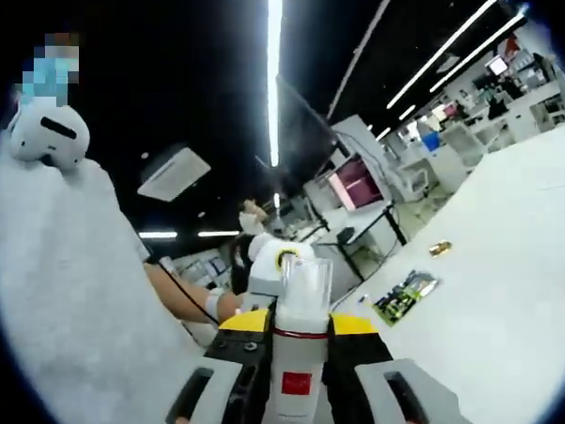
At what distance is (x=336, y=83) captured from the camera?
2.973 m

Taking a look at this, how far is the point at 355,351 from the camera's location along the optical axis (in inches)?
2.48

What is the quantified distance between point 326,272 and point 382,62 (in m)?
4.327

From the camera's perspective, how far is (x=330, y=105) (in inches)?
145.49

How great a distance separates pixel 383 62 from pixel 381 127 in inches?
85.57

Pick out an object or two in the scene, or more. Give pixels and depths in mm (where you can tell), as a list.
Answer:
- white tabletop (506, 305)
- green packet (404, 296): 343 mm

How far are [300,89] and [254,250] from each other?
10.913 ft

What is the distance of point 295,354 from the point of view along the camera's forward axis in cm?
8.3

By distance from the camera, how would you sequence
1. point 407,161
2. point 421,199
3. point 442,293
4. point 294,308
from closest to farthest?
point 294,308 → point 442,293 → point 421,199 → point 407,161

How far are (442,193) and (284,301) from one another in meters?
3.205

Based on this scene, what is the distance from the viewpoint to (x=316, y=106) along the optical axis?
3544 mm

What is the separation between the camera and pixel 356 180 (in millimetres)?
813

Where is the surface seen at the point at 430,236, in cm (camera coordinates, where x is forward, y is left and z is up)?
(49.1, -45.9, -7.2)

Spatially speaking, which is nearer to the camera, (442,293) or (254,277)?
(254,277)

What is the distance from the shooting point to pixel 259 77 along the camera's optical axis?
2017 millimetres

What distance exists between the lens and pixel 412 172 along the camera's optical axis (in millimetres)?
2605

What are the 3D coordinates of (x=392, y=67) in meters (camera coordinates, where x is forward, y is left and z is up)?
(2.850, -2.234, 3.099)
